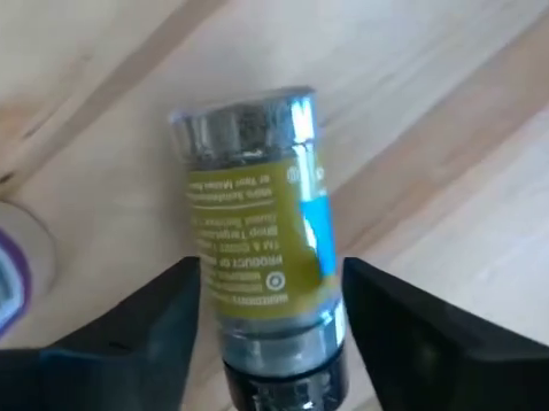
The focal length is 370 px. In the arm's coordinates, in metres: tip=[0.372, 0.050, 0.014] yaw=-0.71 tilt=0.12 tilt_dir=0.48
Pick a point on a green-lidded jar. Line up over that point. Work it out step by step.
Green-lidded jar: at (246, 138)
Going straight down, the gripper lands at: (274, 271)
Error right in the picture ≈ -0.009 m
Error up in the picture ≈ 0.038 m
Picture right, in the arm's axes = (cos(yaw), sin(yaw)) = (cos(-0.71), sin(-0.71)) = (0.758, -0.652)
Picture up, in the arm's axes = (-sin(yaw), cos(yaw)) = (0.652, 0.758)
Move = error right × picture right + error up × picture up = -0.009 × (0.758, -0.652) + 0.038 × (0.652, 0.758) = (0.018, 0.035) m
Target = tip + move = (0.372, 0.050) + (0.018, 0.035) = (0.390, 0.085) m
Distance to move = √(0.018² + 0.035²) = 0.039 m
Lined up before moving (within 0.02 m)? 0.039 ≥ 0.02, so no
